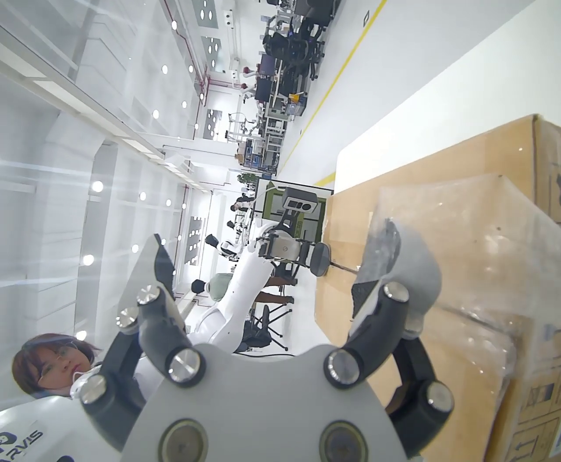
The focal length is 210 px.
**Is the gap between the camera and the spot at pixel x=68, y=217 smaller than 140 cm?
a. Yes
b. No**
b. No

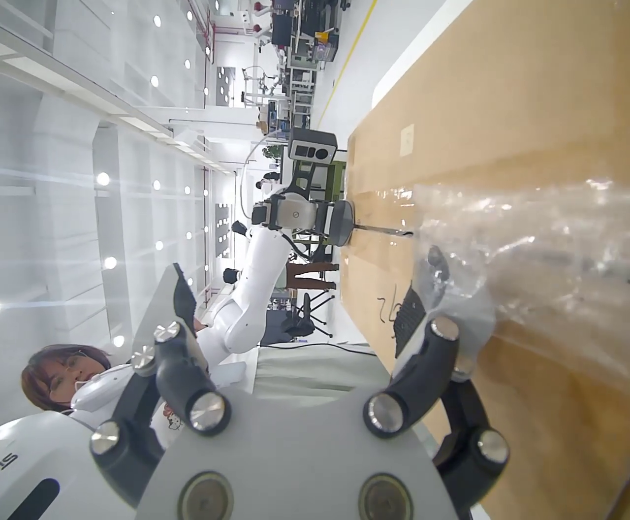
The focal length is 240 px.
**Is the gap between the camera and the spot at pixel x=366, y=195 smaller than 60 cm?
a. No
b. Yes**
b. Yes

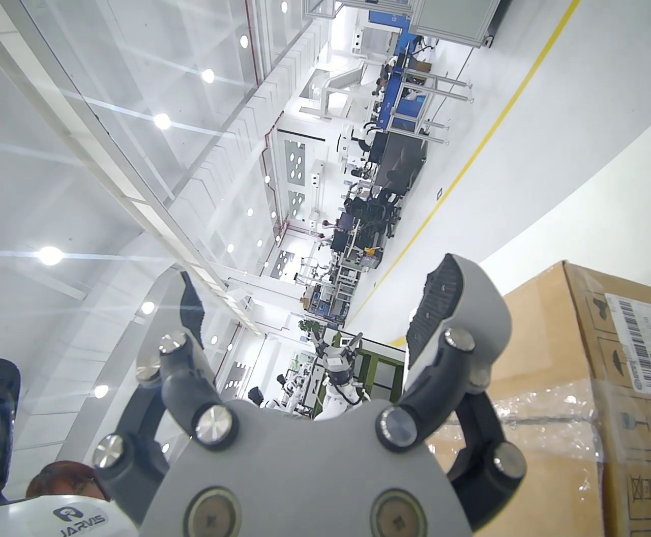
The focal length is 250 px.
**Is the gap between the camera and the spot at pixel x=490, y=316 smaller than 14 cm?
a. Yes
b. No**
a. Yes

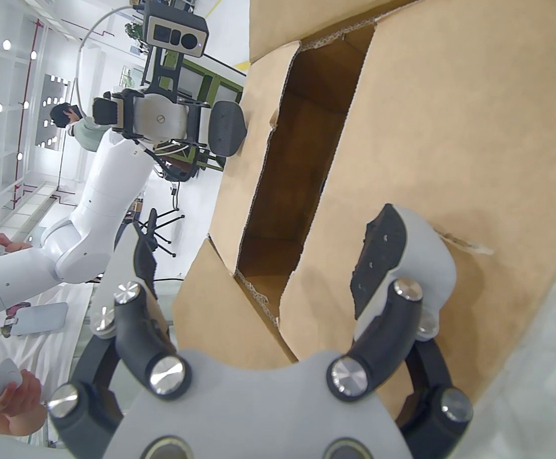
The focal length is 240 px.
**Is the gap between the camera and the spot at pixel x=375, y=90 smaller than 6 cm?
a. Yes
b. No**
b. No

